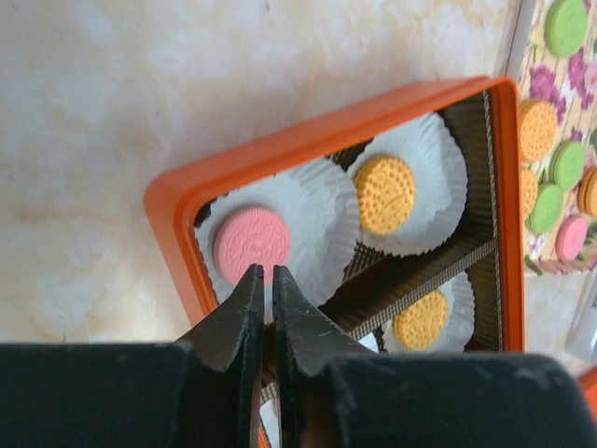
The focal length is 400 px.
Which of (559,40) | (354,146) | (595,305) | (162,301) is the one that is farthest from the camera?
(595,305)

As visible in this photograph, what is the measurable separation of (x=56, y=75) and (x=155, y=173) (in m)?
0.057

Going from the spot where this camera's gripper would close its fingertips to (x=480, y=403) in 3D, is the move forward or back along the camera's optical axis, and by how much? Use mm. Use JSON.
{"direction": "back", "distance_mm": 117}

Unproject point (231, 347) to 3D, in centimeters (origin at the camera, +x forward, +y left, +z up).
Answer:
(7.7, 1.3, -2.4)

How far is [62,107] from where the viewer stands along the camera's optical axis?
0.161m

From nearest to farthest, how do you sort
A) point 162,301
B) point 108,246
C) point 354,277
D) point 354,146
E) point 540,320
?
point 108,246, point 162,301, point 354,146, point 354,277, point 540,320

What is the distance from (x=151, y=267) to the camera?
0.641 feet

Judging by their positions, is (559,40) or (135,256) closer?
(135,256)

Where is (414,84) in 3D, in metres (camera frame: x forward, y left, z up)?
(0.261, -0.073, 0.088)

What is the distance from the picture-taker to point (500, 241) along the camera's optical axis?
0.954 ft

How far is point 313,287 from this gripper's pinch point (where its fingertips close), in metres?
0.095

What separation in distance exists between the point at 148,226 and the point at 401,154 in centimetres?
15.9

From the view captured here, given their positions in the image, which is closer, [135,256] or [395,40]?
[135,256]

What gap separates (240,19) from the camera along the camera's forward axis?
0.641 ft

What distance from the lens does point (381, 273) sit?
27.0 centimetres

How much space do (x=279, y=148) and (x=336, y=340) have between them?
12.0 centimetres

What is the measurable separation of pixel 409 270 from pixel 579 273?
12.03 inches

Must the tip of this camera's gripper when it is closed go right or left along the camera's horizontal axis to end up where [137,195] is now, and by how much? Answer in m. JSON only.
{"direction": "left", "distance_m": 0.065}

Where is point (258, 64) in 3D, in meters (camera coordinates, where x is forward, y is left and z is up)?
(0.206, 0.021, 0.082)

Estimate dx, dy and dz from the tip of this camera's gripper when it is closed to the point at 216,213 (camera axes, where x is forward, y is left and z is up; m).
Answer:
(0.050, 0.029, 0.025)

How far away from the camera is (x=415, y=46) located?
0.262m

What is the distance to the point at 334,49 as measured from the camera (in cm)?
22.9

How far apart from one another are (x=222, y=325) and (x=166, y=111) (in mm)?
129

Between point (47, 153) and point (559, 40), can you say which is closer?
point (47, 153)

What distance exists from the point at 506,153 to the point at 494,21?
10.8 cm

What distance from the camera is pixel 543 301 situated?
0.430 m

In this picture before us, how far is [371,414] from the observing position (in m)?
0.031
